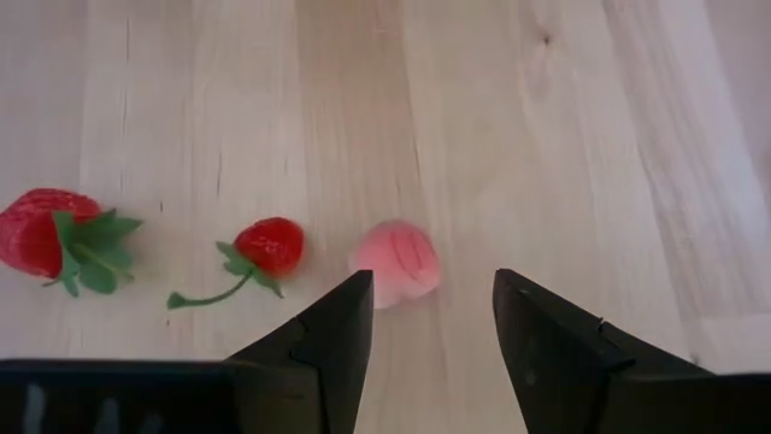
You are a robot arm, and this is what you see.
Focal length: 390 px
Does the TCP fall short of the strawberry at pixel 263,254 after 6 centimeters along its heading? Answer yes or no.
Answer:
no
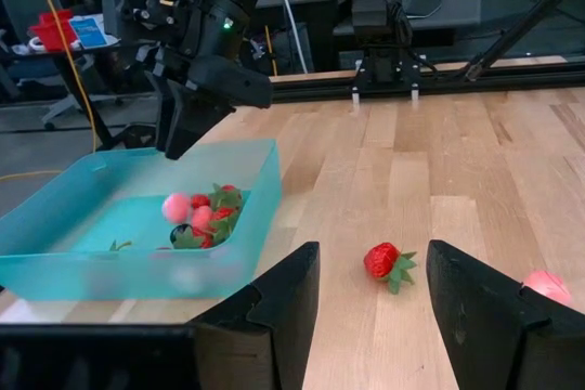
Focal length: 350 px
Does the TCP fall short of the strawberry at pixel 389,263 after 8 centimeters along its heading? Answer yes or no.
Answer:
yes
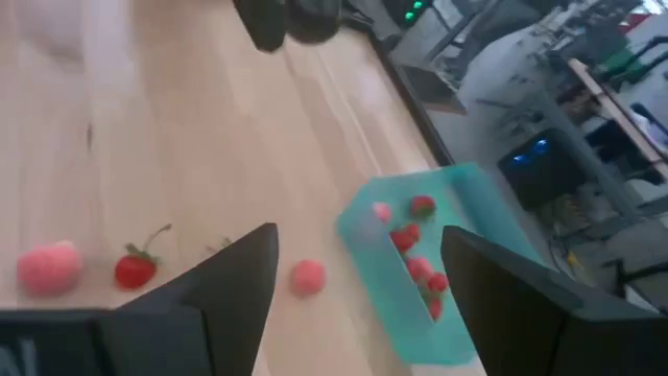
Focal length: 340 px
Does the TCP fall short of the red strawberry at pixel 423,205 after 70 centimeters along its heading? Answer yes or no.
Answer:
no
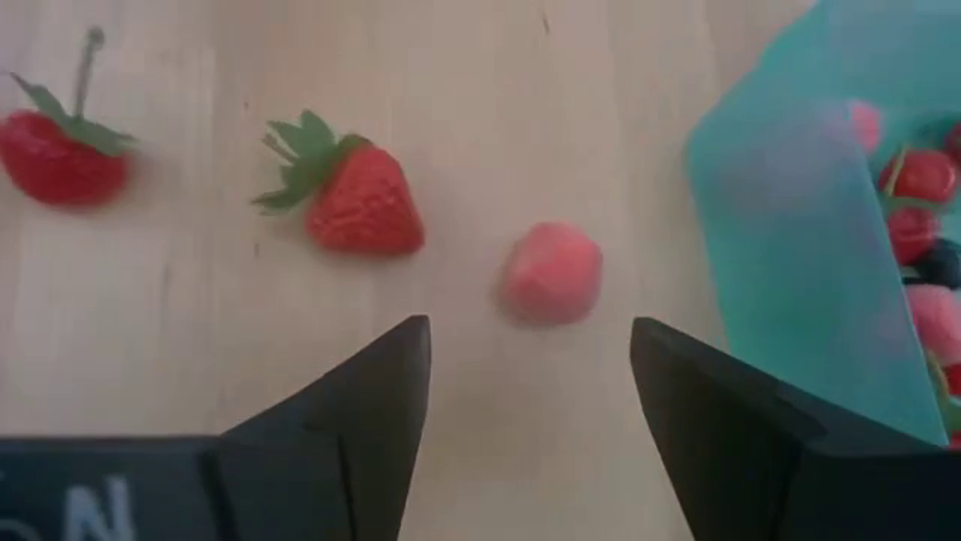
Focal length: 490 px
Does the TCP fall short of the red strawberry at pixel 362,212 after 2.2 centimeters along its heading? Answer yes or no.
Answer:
yes
